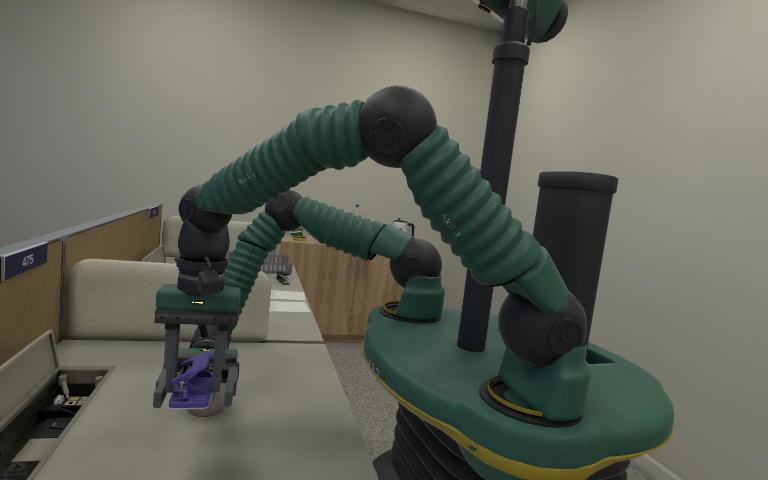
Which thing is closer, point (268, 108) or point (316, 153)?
point (316, 153)

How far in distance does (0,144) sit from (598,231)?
158.21 inches

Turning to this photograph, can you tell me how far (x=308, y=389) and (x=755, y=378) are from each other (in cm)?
184.9

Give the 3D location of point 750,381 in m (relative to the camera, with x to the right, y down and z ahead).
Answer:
(1.506, 0.581, 1.879)

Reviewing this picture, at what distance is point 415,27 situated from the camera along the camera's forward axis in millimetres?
3923

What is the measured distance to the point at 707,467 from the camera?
6.631 ft

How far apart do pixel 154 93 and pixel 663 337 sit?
3713mm

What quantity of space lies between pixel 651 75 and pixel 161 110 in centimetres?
331.3

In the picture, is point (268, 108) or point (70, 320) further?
point (268, 108)

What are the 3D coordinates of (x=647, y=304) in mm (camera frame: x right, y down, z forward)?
(1377, 337, 2391)

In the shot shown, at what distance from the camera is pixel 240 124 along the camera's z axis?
3.660 metres

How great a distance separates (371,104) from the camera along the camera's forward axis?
0.507 metres

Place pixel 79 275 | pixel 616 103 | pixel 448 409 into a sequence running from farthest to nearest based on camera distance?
pixel 616 103
pixel 79 275
pixel 448 409

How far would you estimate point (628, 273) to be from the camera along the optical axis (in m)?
2.526

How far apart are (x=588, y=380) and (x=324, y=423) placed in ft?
2.098

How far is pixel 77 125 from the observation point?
3.364 m

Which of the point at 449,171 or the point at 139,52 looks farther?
the point at 139,52

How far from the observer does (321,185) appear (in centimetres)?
389.8

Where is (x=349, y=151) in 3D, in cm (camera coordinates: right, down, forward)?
(-4.0, -10.3, 53.0)

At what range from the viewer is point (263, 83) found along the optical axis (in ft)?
12.016

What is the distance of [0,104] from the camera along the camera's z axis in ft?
10.574

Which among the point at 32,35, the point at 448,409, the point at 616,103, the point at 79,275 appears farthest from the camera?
the point at 32,35

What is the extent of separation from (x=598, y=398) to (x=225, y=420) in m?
0.742
